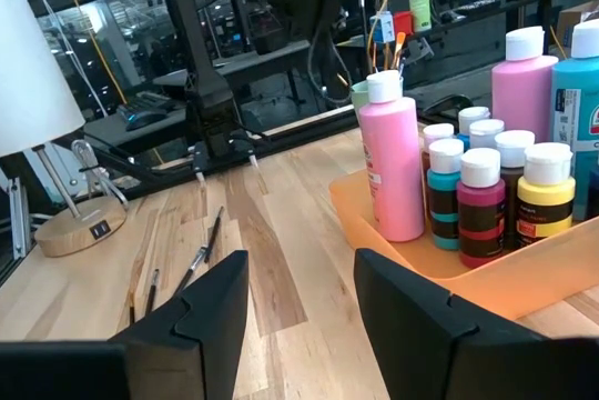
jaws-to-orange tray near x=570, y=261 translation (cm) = 18.8 to the right, then 6.6 down, then 11.2 forward
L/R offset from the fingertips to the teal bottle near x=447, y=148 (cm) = 13.4 to the right
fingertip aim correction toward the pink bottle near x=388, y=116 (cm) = 8.7 to the right, then 1.6 up
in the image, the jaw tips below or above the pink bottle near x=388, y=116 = below
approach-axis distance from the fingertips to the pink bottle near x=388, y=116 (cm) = 21.5
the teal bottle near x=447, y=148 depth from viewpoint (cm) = 29.8
